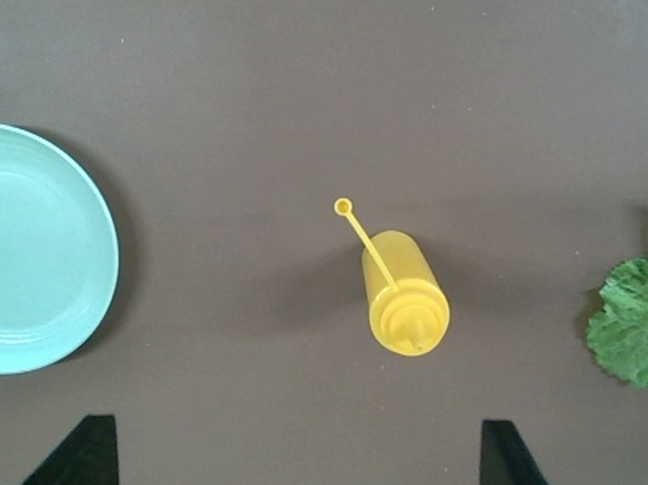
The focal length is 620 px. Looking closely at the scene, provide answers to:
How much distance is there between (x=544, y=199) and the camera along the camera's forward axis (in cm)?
48.9

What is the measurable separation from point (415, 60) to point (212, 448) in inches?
14.41

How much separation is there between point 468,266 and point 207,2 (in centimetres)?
29.1

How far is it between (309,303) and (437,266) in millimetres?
109

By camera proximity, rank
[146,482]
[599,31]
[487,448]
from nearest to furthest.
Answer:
[487,448] → [599,31] → [146,482]

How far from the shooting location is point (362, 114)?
0.48 m

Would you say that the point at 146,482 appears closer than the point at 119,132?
No

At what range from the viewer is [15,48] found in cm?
47.3

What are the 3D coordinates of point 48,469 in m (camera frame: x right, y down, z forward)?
(-0.055, 0.045, 0.127)

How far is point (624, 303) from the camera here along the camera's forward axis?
19.24 inches

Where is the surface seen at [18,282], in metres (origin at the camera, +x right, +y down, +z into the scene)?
(-0.247, 0.032, 0.509)

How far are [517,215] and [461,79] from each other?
0.12 m

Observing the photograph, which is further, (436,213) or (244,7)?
(436,213)

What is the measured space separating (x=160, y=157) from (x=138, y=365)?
176 mm

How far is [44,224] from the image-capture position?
0.50 m

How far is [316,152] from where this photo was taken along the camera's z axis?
1.590 ft

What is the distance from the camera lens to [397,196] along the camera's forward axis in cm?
49.1

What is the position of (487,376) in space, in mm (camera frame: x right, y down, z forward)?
(138, 113, 524)

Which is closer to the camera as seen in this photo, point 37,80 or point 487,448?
point 487,448

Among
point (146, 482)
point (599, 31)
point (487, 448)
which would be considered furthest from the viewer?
point (146, 482)

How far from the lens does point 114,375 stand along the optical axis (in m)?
0.53

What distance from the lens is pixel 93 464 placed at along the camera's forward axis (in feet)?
0.46

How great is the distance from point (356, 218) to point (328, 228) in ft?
0.08
